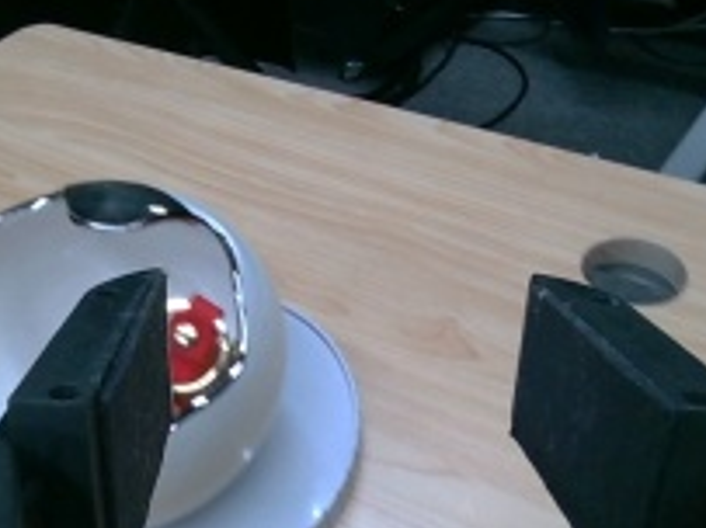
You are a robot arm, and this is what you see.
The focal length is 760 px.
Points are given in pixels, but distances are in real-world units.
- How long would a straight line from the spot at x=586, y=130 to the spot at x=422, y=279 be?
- 1.316 m
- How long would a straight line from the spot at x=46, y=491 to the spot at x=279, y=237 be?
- 0.360 m
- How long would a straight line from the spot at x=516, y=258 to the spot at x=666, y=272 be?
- 0.073 m
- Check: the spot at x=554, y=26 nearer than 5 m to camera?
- Yes
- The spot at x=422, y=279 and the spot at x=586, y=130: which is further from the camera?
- The spot at x=586, y=130
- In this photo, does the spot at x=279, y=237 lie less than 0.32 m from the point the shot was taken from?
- No
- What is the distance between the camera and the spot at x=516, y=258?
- 0.405 m
